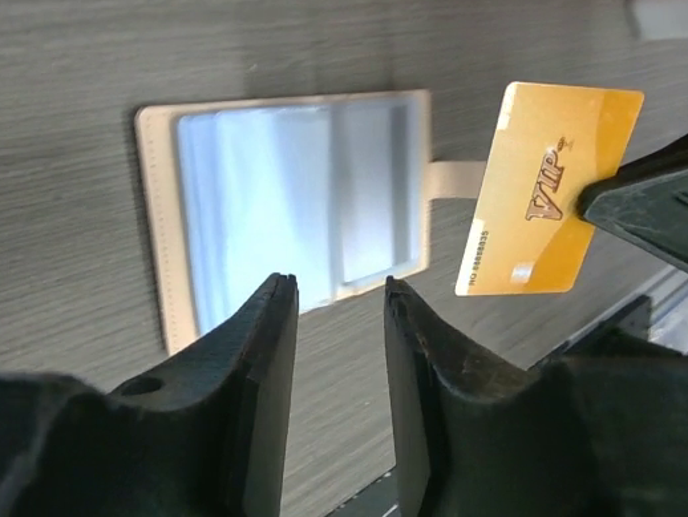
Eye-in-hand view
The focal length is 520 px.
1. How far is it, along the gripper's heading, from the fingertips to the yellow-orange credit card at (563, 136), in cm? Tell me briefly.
The yellow-orange credit card: 5.8 cm.
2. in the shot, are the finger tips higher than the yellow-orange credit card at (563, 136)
No.
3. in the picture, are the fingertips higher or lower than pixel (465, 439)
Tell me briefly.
In the picture, the fingertips appear higher than pixel (465, 439).
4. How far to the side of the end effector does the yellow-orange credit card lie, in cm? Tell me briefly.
Something like 7.8 cm to the right.
